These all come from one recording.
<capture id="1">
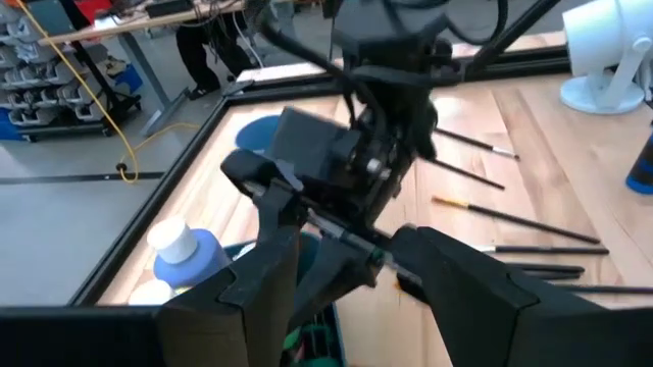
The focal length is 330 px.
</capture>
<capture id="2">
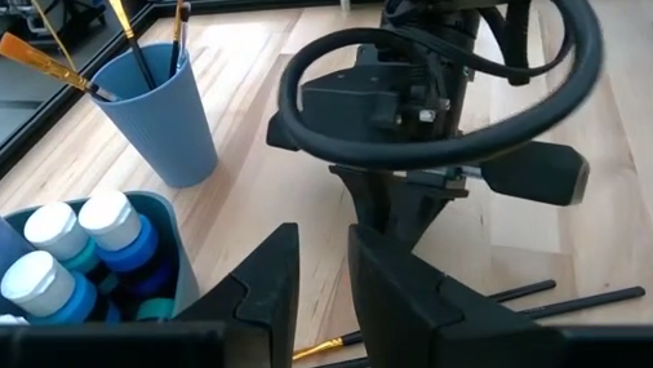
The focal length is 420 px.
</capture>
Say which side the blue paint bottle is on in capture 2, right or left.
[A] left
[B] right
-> A
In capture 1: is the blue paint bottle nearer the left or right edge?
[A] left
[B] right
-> A
